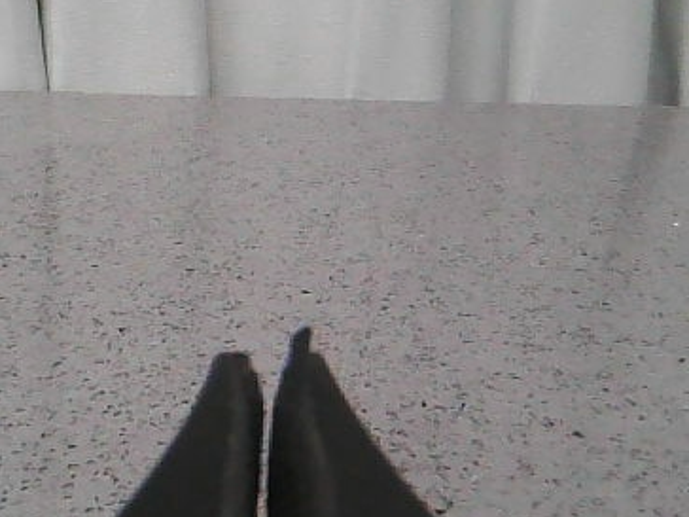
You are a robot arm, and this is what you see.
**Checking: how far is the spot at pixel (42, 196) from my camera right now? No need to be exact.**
44 centimeters.

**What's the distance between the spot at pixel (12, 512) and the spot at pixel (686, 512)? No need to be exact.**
18 centimeters.

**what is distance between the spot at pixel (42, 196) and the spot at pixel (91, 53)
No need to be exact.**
18 centimeters.

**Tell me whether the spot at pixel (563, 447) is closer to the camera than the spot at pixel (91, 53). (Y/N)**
Y.

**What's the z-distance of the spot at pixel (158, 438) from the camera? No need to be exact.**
28 centimeters.

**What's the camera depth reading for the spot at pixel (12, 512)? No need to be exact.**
25 centimeters.

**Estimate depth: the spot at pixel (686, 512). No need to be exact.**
27 centimeters.

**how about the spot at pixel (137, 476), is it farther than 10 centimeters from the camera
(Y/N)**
Y.

